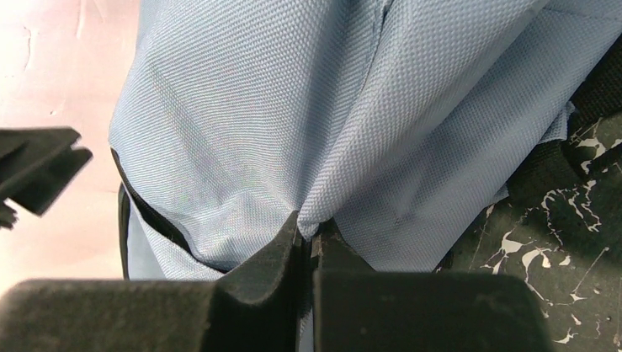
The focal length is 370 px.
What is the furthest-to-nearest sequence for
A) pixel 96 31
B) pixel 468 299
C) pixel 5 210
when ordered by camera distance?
pixel 96 31
pixel 5 210
pixel 468 299

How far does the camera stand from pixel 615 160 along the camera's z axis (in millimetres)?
139

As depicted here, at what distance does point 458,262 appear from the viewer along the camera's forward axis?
0.199 m

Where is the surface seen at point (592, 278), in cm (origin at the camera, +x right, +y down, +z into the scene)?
(12.1, 4.4, 15.0)

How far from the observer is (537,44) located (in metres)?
0.128

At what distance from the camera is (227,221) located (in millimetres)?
170

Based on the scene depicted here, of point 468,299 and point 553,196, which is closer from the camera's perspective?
point 468,299

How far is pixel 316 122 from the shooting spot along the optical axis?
12.3 centimetres

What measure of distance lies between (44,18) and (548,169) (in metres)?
0.628

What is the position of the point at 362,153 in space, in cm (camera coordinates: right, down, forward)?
(1.6, -0.7, 11.2)

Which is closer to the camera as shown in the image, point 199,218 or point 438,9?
point 438,9

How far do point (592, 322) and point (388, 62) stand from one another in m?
0.148

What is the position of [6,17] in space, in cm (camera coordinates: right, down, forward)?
(-39.6, -20.7, 49.3)

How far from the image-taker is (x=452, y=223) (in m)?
0.165

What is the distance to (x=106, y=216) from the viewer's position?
72.0 cm

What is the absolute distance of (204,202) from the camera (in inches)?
6.82

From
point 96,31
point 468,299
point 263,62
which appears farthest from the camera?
point 96,31

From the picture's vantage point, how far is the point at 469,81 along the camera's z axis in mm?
108

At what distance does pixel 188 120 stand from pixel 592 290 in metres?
0.185

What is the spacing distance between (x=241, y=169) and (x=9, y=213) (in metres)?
0.280

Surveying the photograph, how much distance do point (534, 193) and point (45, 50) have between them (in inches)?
24.97

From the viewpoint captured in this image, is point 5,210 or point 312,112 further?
point 5,210
